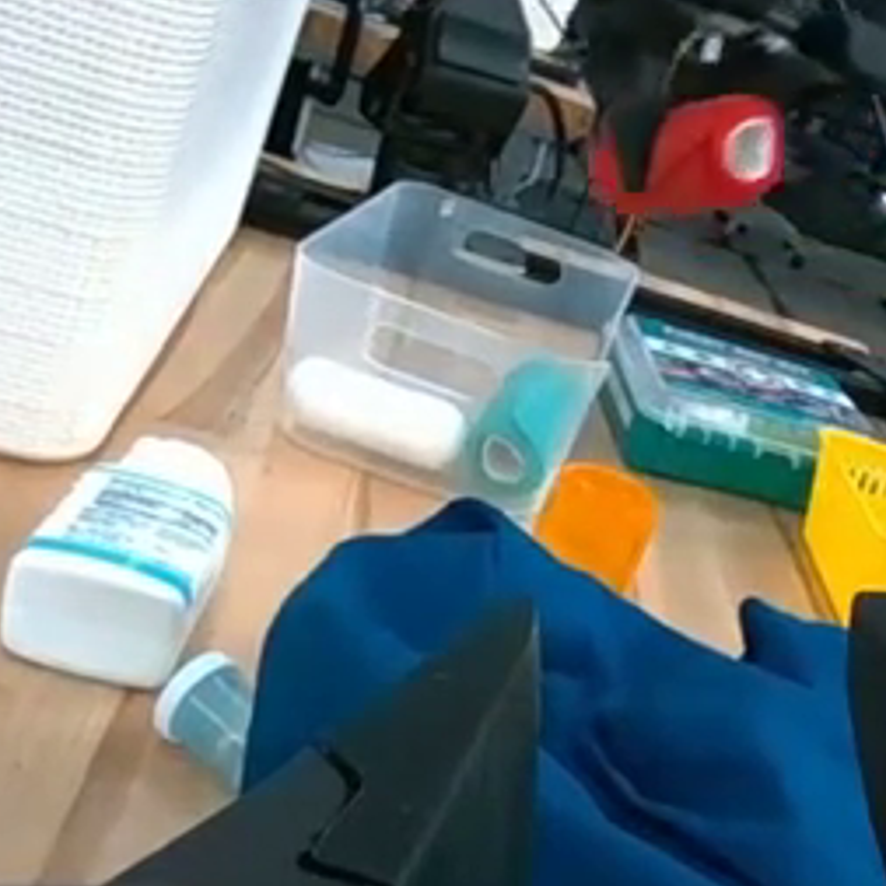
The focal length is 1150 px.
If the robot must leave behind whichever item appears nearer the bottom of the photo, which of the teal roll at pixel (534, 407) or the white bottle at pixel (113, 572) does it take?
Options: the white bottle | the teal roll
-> the teal roll
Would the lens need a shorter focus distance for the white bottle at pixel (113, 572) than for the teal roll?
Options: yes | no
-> yes
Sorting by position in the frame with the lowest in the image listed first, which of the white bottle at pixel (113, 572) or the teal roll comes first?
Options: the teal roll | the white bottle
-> the white bottle
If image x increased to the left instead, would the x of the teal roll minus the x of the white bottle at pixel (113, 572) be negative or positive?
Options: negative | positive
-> negative
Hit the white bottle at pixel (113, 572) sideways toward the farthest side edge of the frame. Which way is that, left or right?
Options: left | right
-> right
